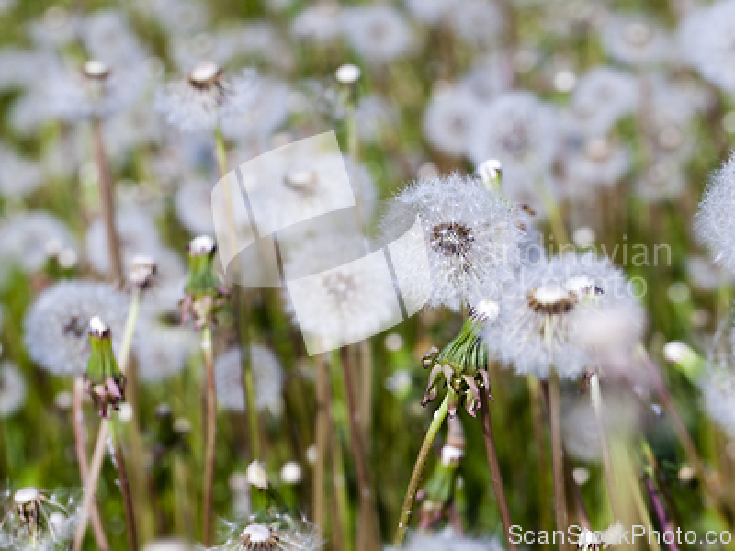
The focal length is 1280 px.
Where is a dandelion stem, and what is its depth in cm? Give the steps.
Location: (208, 438)
Endpoints: (208, 326), (208, 546)
Span in pixels = 546 − 326 = 220 px
True span ≈ 6.7 cm
Distance = focal length × true span / span in pixels = 1280 × 6.7 / 220 = 39.0 cm
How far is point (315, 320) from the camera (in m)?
0.40
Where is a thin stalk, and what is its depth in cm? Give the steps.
Location: (241, 303)
Endpoints: (219, 127), (256, 458)
Span in pixels = √((256 − 219)² + (458 − 127)²) = 333 px
True span ≈ 11.0 cm
Distance = focal length × true span / span in pixels = 1280 × 11.0 / 333 = 42.3 cm
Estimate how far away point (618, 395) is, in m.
0.38
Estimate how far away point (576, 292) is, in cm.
33.6
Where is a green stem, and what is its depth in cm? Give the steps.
Location: (557, 456)
Endpoints: (552, 371), (563, 548)
Span in pixels = √((563 − 552)² + (548 − 371)²) = 177 px
True span ≈ 4.7 cm
Distance = focal length × true span / span in pixels = 1280 × 4.7 / 177 = 34.0 cm
